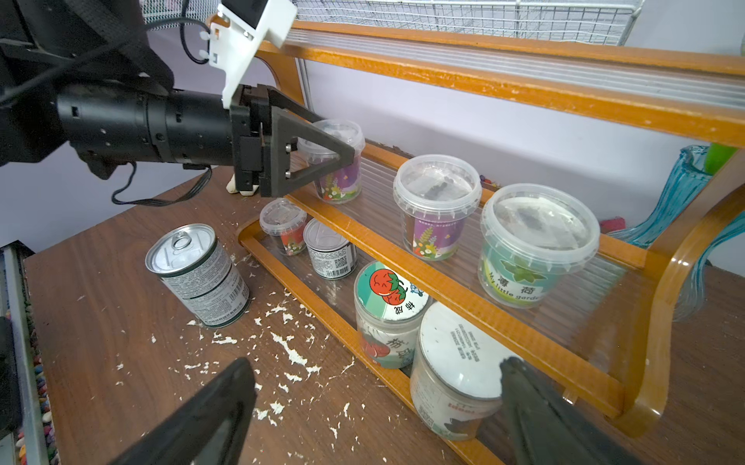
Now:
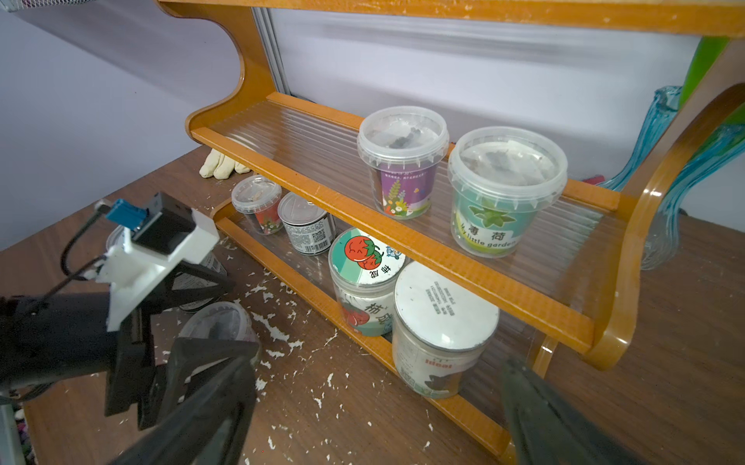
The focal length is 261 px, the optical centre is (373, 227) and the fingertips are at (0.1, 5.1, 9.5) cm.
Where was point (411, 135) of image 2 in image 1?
[445, 185]
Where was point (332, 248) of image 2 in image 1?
[357, 280]
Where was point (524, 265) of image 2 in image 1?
[548, 316]
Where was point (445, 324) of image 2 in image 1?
[470, 370]
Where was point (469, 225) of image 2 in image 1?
[498, 276]
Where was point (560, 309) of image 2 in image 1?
[588, 369]
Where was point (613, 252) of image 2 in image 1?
[640, 313]
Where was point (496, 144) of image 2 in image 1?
[528, 200]
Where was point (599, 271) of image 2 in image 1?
[626, 330]
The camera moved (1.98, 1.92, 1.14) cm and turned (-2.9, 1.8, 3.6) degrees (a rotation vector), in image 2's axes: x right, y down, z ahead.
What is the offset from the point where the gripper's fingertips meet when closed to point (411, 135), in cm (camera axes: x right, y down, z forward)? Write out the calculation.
Match in image 1: (445, 185)
Lens distortion: small, but non-square pixels can throw off triangulation
Estimated depth ≈ 19.7 cm
Right of the camera ≈ 2.9 cm
Down from the camera ≈ -6.4 cm
Offset = (right, down, depth) − fingertips = (2.9, -6.4, 19.7) − (0.1, 5.1, 9.5) = (2.8, -11.5, 10.2) cm
Between the fingers? no
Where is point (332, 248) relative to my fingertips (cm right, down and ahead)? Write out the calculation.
Match in image 1: (357, 280)
Lens distortion: small
With the camera's turn undone = (357, 280) rotated by (2.9, -1.8, -3.6) degrees = (352, 268)
Disparity in x = 352 − 332 = 20 px
Pixels from centre = 352 − 373 = -21 px
Depth = (focal length × move right − pixels from centre × move ahead) / disparity = (261 × 1.98 − (-21) × 1.14) / 20 = (516.78 − (-23.94)) / 20 = 540.72 / 20 = 27.0 cm
Right of the camera = (x − centre x) × depth / focal length = (332 − 373) × 27.0 / 261 = -4.2 cm
Down from the camera = (y − centre y) × depth / focal length = (248 − 227) × 27.0 / 261 = 2.2 cm
Offset = (right, down, depth) − fingertips = (-4.2, 2.2, 27.0) − (0.1, 5.1, 9.5) = (-4.3, -2.9, 17.5) cm
Between the fingers? no
